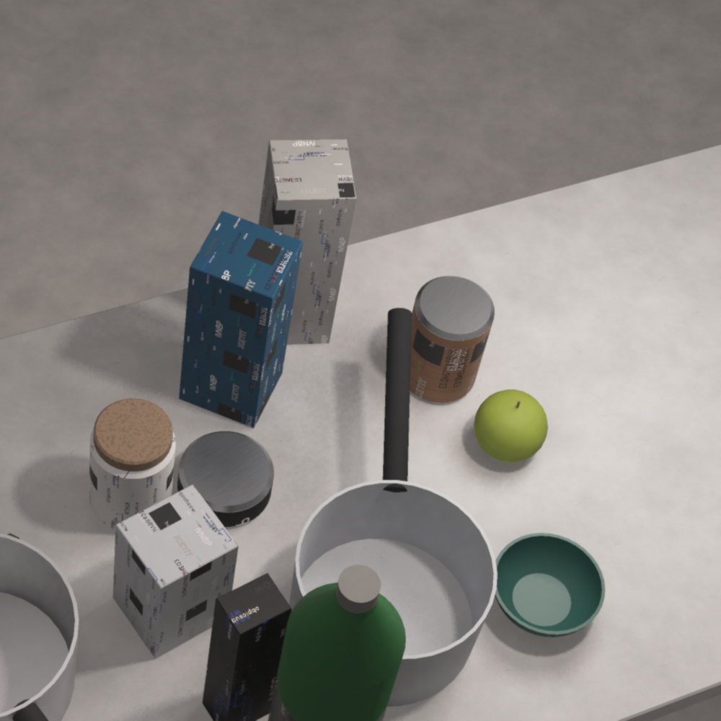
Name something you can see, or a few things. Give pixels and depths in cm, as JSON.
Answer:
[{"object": "box", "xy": [315, 218], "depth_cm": 166.4}, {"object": "can", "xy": [448, 337], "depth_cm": 171.0}]

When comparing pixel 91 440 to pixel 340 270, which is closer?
pixel 91 440

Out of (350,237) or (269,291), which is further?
(350,237)

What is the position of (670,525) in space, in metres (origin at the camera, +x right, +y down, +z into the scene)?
(0.286, 0.152, 1.750)

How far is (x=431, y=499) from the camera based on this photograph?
1.64 m

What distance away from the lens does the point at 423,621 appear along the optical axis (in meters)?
1.66

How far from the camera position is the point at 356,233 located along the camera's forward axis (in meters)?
2.75

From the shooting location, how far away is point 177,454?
1.73 meters

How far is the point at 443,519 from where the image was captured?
164.6 centimetres

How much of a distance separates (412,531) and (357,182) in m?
1.20

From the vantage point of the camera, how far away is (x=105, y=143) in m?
2.79

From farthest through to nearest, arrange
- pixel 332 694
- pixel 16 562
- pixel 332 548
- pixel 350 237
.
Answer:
pixel 350 237 → pixel 332 548 → pixel 16 562 → pixel 332 694

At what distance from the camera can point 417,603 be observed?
1665 millimetres

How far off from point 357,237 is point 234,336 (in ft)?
3.62

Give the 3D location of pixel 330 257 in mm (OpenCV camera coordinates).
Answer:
(-27, -93, 1712)

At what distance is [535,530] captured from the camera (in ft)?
5.67

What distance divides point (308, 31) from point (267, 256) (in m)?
1.42

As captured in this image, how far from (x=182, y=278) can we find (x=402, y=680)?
119.0 centimetres
